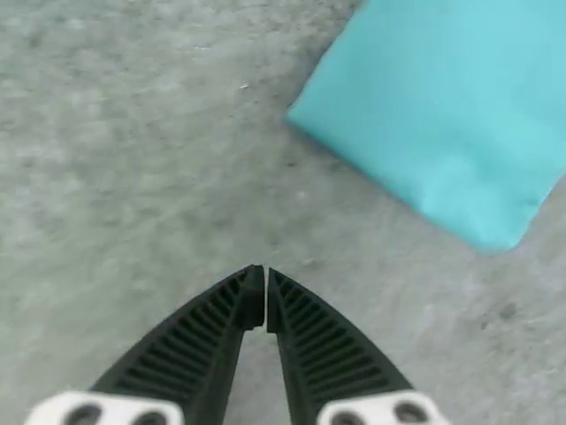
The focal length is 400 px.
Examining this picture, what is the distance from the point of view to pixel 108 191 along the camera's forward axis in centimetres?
22.3

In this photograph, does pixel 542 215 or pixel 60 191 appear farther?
pixel 542 215

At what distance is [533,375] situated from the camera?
268 millimetres

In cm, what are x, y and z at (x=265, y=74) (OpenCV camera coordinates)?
(-1.5, -8.0, 23.1)

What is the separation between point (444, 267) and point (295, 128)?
129 mm

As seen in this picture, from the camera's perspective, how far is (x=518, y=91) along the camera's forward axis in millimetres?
226

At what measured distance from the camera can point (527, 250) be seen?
263 millimetres

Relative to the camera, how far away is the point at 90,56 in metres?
0.216

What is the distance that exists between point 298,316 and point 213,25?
18.3 cm

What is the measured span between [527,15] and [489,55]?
37 mm

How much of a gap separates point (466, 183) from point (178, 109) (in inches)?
6.56

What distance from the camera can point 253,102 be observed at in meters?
0.231

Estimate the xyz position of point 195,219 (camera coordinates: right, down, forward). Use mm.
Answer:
(-56, 4, 230)

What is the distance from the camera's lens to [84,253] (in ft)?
0.730

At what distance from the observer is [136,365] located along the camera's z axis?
8.5 centimetres

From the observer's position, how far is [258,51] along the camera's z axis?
229 millimetres

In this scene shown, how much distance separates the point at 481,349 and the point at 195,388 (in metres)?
0.236

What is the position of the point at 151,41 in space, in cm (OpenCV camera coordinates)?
(-7.7, -9.4, 22.0)

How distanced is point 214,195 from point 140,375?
0.505 ft

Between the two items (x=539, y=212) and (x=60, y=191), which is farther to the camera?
(x=539, y=212)
